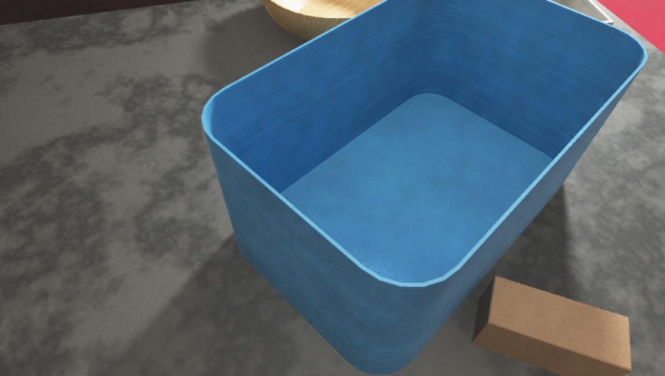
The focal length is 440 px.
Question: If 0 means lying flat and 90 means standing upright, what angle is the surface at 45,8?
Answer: 90 deg

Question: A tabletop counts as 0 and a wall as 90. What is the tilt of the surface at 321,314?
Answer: 90 deg

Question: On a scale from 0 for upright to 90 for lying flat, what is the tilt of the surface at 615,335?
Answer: 90 deg

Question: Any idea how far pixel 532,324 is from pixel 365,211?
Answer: 14.8 centimetres

